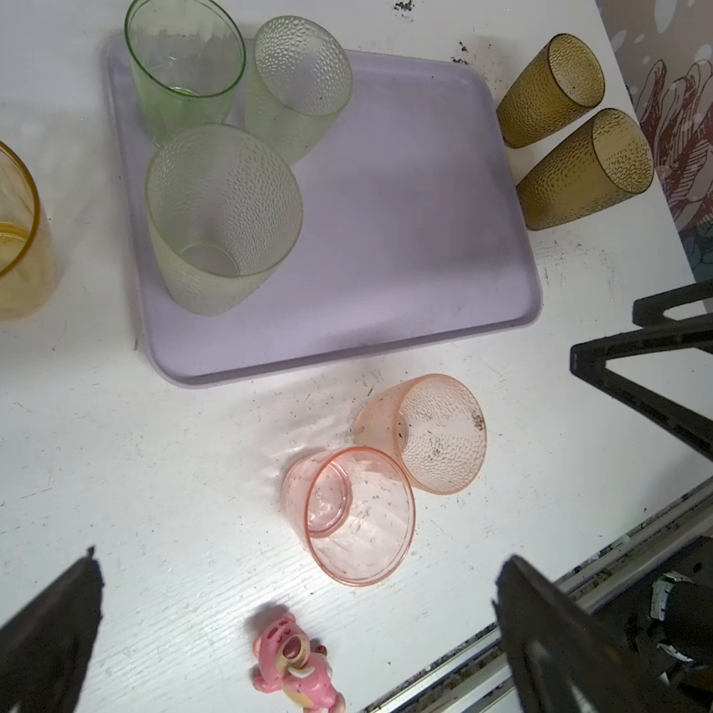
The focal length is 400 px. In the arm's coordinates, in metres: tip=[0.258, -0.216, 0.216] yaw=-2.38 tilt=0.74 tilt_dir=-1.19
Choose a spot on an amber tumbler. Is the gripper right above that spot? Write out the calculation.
Amber tumbler: pixel (595, 172)
Where the gripper would land: (198, 487)
Error right in the picture ≈ 0.306 m
Error up in the picture ≈ 0.237 m
Picture right, in the arm's axes = (cos(yaw), sin(yaw)) = (cos(-2.38), sin(-2.38)) = (-0.724, -0.690)
Picture up, in the arm's axes = (-sin(yaw), cos(yaw)) = (0.690, -0.724)
Move = error right · picture right + error up · picture up = 0.306 · (-0.724, -0.690) + 0.237 · (0.690, -0.724) = (-0.058, -0.383) m
New position = tip + move = (0.258, -0.216) + (-0.058, -0.383) = (0.200, -0.599) m
Distance to move = √((-0.058)² + (-0.383)²) = 0.387 m
Lined up (within 0.02 m)? 0.387 ≥ 0.02, so no
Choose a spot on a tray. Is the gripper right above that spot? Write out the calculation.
Tray: pixel (409, 265)
Where the gripper would land: (198, 487)
Error right in the picture ≈ 0.180 m
Error up in the picture ≈ 0.178 m
Picture right, in the arm's axes = (cos(yaw), sin(yaw)) = (cos(-2.38), sin(-2.38)) = (-0.724, -0.690)
Picture up, in the arm's axes = (-sin(yaw), cos(yaw)) = (0.690, -0.724)
Move = error right · picture right + error up · picture up = 0.180 · (-0.724, -0.690) + 0.178 · (0.690, -0.724) = (-0.008, -0.253) m
New position = tip + move = (0.258, -0.216) + (-0.008, -0.253) = (0.250, -0.469) m
Distance to move = √((-0.008)² + (-0.253)²) = 0.253 m
Lined up (within 0.02 m)? 0.253 ≥ 0.02, so no
